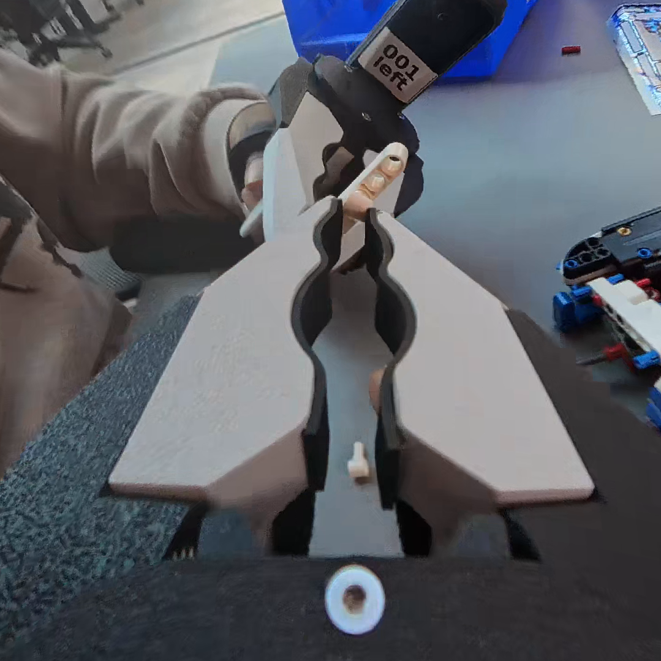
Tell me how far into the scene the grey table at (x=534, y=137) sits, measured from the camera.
About 346 millimetres.
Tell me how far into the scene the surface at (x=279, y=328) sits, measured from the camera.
About 90 millimetres.
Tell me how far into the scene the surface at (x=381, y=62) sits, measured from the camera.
About 258 millimetres.
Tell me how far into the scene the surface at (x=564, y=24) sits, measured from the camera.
About 424 millimetres.
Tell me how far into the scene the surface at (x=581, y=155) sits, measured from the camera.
About 320 millimetres.
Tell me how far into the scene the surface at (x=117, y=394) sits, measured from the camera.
About 81 millimetres.
